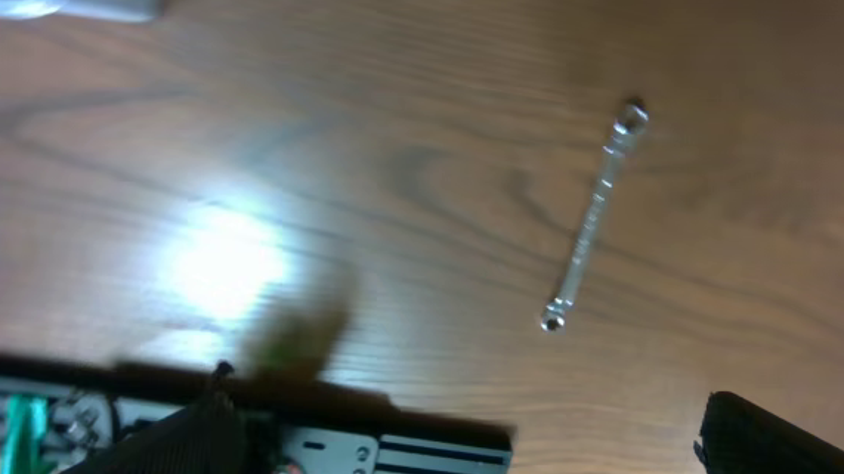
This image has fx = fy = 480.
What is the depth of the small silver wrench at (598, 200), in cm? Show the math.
True size: about 16.9 cm
Endpoints: (547, 329), (638, 102)
Apparent size = sqrt((638 - 547)^2 + (329 - 102)^2) = 245 px
Distance from the camera = focal length * true size / apparent size = 480 * 16.9 / 245 = 33.1 cm
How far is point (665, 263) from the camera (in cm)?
35.2
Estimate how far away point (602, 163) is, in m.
0.323
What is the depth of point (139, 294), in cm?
32.1
